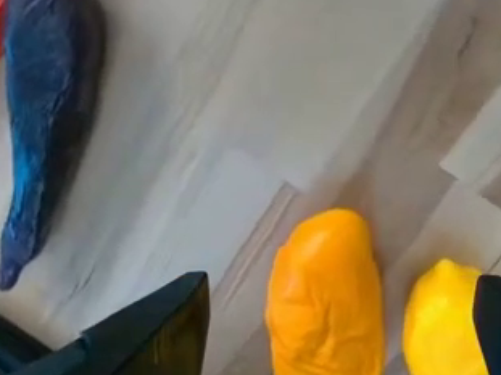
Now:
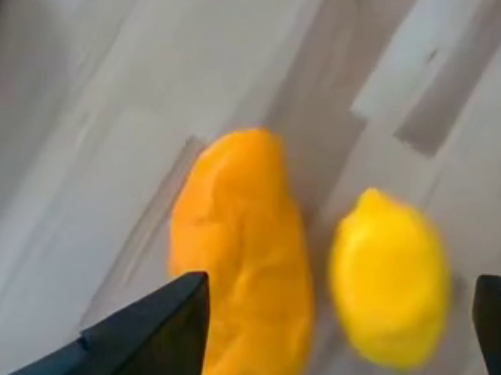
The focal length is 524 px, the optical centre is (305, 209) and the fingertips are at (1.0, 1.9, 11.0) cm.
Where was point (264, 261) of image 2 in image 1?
[347, 333]
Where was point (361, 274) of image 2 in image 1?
[431, 345]
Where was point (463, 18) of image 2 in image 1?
out of view
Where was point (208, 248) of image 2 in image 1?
[298, 325]
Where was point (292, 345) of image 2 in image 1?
out of view
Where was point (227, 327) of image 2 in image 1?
out of view
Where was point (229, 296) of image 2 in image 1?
[315, 357]
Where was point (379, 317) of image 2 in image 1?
out of view
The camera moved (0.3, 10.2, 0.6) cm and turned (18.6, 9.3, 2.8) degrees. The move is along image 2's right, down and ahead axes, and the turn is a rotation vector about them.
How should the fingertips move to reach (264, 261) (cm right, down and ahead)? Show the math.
Match in image 1: (347, 333)
Lens distortion: small
Corrected for the turn = (347, 333) rotated by (-18.6, -9.3, -2.8) degrees = (272, 535)
Shift in y = 535 − 261 = 274 px
Pixels from centre = 535 − 209 = 326 px
Depth = (focal length × move down − pixels from centre × move ahead) / shift = (524 × 10.2 − 326 × 0.6) / 274 = (5344.8 − 195.6) / 274 = 5149.2 / 274 = 18.8 cm
Right of the camera = (x − centre x) × depth / focal length = (264 − 305) × 18.8 / 524 = -1.5 cm
Down from the camera = (y − centre y) × depth / focal length = (261 − 209) × 18.8 / 524 = 1.9 cm
From the fingertips = (right, down, depth) − fingertips = (-1.5, 1.9, 18.8) − (1.0, 1.9, 11.0) = (-2.5, 0.0, 7.8) cm
Between the fingers? no
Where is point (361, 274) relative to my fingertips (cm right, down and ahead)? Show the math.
Match in image 1: (431, 345)
Lens distortion: small
Corrected for the turn = (431, 345) rotated by (-18.6, -9.3, -2.8) degrees = (367, 538)
Shift in y = 538 − 274 = 264 px
Pixels from centre = 538 − 209 = 329 px
Depth = (focal length × move down − pixels from centre × move ahead) / shift = (524 × 10.2 − 329 × 0.6) / 264 = (5344.8 − 197.4) / 264 = 5147.4 / 264 = 19.5 cm
Right of the camera = (x − centre x) × depth / focal length = (361 − 305) × 19.5 / 524 = 2.1 cm
Down from the camera = (y − centre y) × depth / focal length = (274 − 209) × 19.5 / 524 = 2.4 cm
From the fingertips = (right, down, depth) − fingertips = (2.1, 2.4, 19.5) − (1.0, 1.9, 11.0) = (1.1, 0.5, 8.5) cm
Between the fingers? no
